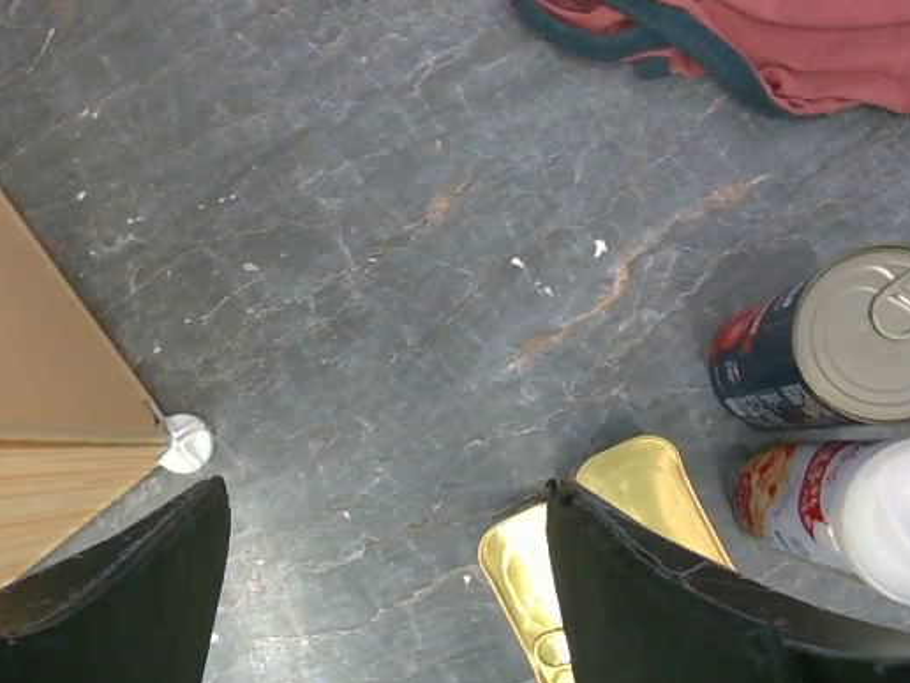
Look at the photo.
the dark round can at column 857, row 345 less than 47 cm from the end effector fingertips
True or false?
True.
How much more must the gripper move forward for its fingers to be level with the red cloth at column 822, row 57? Use a full sentence.
For the fingertips to be even with the red cloth at column 822, row 57, the arm must advance 30.1 cm.
What left-right shift would put the TCP in line with the white-lidded can at column 857, row 507? Use a full sentence.
Measured sideways from the fingers, the position of the white-lidded can at column 857, row 507 is 18.1 cm to the right.
Teleop check — nudging the hand 3 cm forward, would it still be short of the white-lidded can at column 857, row 507? True or false?
True.
